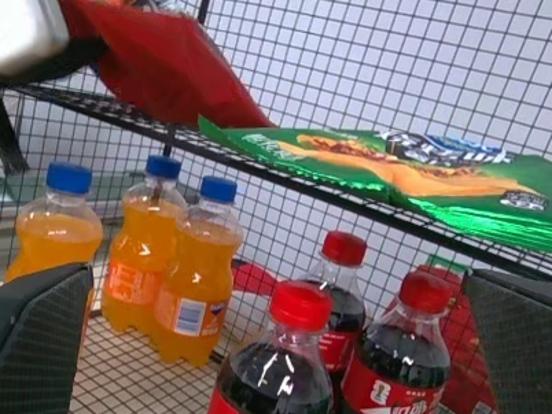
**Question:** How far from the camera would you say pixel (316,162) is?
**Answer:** The depth is 232 millimetres.

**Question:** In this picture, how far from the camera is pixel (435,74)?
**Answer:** Around 764 millimetres.

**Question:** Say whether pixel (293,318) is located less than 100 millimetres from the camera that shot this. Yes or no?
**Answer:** no

